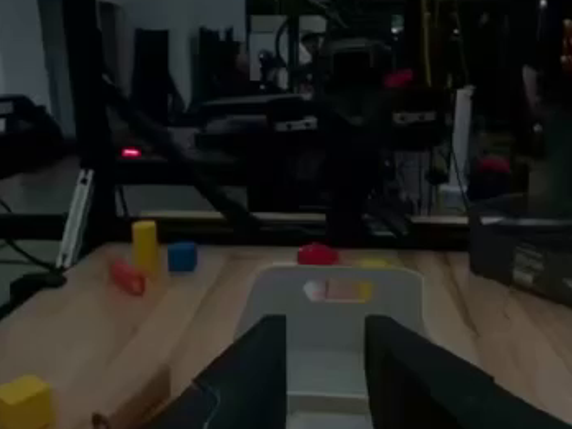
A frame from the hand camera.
- Estimate, in the real 3D scene, the distance from the spot at 117,143 to the spot at 92,359. I need it in mm. Return JSON.
- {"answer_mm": 394}
- Please compare the spot at 204,234 and the spot at 92,359 and say which is nearer to the camera. Return JSON.
- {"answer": "spot at 92,359"}
- how far is it the spot at 502,326 to the spot at 204,234
I need it in mm. Return JSON.
- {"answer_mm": 427}
